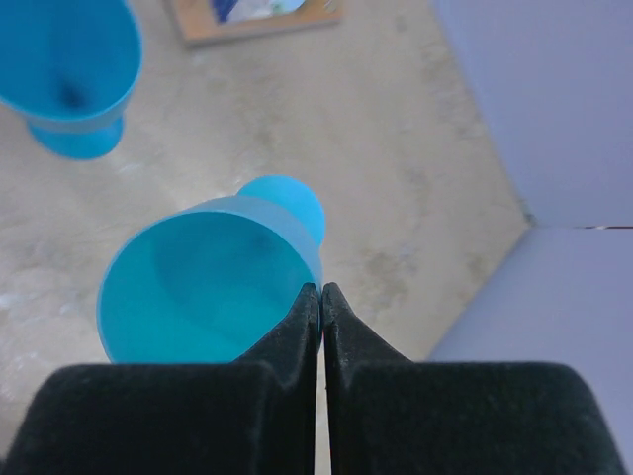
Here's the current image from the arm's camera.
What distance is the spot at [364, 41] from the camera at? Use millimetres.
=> 494 mm
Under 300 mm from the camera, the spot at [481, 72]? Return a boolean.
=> false
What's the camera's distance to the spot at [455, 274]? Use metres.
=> 0.596 m
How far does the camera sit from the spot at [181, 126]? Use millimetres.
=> 385 mm
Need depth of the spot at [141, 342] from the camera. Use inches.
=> 5.9 in
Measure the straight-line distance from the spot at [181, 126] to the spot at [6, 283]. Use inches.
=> 8.1 in
